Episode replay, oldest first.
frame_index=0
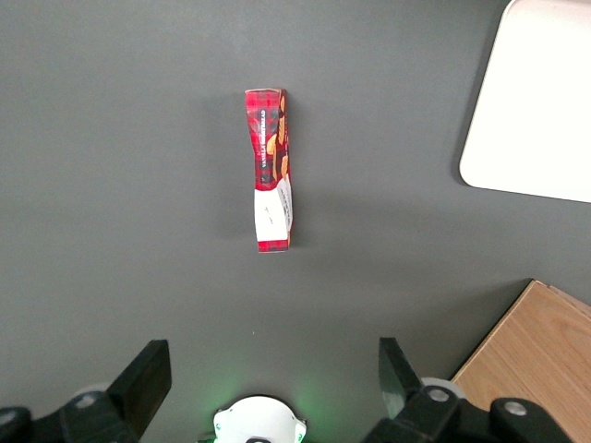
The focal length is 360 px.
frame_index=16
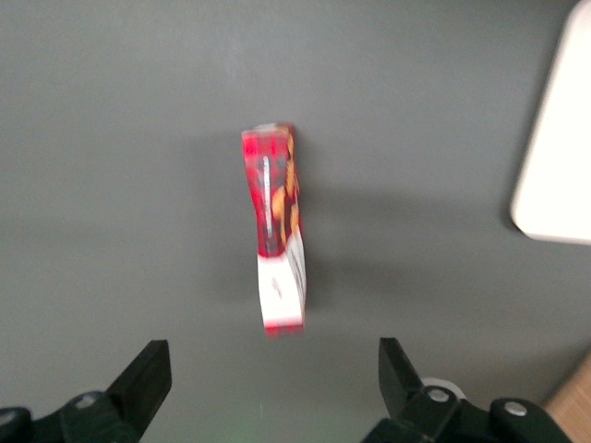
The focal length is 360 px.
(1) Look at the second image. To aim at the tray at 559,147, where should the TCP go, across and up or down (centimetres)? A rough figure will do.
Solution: Shift 32 cm to the right and 10 cm up.
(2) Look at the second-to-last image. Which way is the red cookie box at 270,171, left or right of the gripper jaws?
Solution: Going by the photo, left.
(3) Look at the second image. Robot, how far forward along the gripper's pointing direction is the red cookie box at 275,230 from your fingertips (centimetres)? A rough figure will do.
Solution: That'd be 21 cm.
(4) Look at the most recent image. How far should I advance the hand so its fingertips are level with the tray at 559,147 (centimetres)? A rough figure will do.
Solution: I'd say 27 cm.
